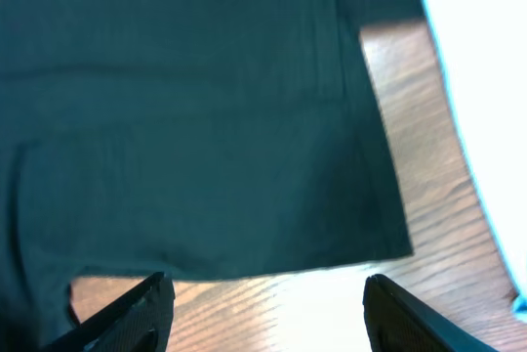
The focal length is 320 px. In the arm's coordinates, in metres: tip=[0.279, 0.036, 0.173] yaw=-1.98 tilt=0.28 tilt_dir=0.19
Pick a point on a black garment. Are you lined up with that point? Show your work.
Black garment: at (174, 152)
Going straight down, the gripper lands at: (303, 174)
Gap right in the picture: about -0.118 m
Gap up in the picture: about 0.016 m
Picture right, in the arm's axes = (cos(yaw), sin(yaw)) = (cos(-1.98), sin(-1.98)) = (-0.398, -0.917)
Picture up, in the arm's axes = (-sin(yaw), cos(yaw)) = (0.917, -0.398)
Move = gap right * picture right + gap up * picture up = -0.118 * (-0.398, -0.917) + 0.016 * (0.917, -0.398) = (0.062, 0.102) m
Goal = tip + move = (0.279, 0.036) + (0.062, 0.102) = (0.341, 0.138) m
Length of the move = sqrt(0.062^2 + 0.102^2) = 0.119 m
Lined up (within 0.02 m)? 0.119 >= 0.02, so no
